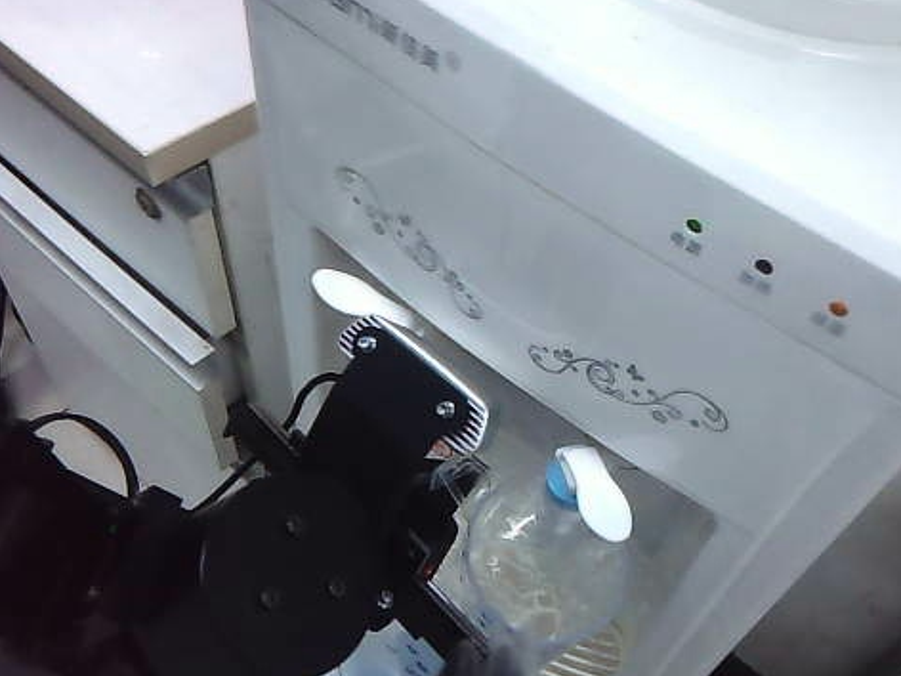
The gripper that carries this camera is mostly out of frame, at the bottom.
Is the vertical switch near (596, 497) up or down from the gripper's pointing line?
Shift down.
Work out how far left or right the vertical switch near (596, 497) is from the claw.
21 mm to the right or so.
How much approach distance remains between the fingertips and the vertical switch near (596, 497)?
Still 199 mm.
